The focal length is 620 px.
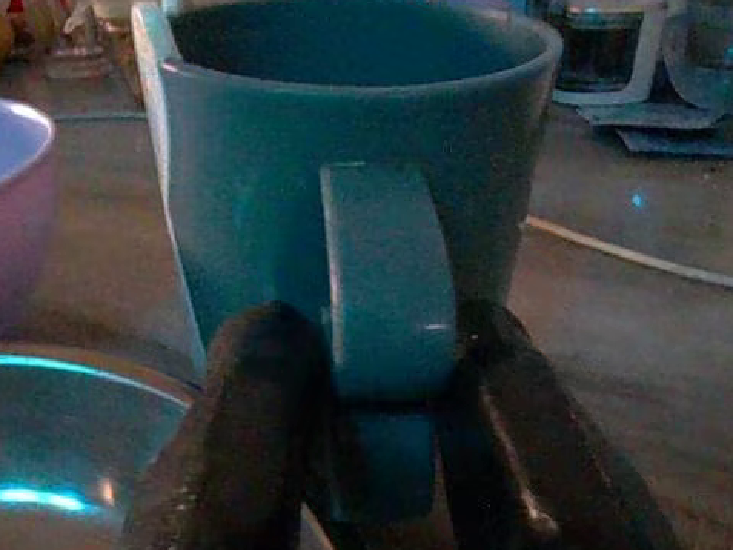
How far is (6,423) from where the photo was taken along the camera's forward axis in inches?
5.55

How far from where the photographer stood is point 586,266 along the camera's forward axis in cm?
25.1

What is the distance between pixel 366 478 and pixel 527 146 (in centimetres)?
6.1

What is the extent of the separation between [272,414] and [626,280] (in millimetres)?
204

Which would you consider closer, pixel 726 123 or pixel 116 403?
pixel 116 403

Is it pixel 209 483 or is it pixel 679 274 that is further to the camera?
pixel 679 274

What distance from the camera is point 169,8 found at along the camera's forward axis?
127mm

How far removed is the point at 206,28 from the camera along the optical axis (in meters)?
0.14

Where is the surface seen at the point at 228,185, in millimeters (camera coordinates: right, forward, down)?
(-22, 96, -14)

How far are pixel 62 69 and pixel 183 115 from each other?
547 millimetres

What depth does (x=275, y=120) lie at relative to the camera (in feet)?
0.29

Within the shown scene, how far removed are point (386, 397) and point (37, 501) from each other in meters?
0.11

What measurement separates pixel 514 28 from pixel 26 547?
154mm

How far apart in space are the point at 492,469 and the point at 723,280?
20.9 centimetres

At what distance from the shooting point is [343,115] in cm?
8.7

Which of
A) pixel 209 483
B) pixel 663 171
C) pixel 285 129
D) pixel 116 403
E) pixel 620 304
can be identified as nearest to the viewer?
pixel 209 483

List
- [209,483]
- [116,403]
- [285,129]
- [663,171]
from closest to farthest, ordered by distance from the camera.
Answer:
[209,483] < [285,129] < [116,403] < [663,171]

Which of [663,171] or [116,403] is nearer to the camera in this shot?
[116,403]

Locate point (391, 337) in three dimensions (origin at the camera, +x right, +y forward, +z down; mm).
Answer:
(3, 74, 7)

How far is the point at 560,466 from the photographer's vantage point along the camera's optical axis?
0.205 ft

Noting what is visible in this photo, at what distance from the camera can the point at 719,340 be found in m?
0.21

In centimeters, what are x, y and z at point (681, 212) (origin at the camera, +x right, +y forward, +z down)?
(14.2, 29.0, -2.8)

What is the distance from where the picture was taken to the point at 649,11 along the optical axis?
1.311 feet
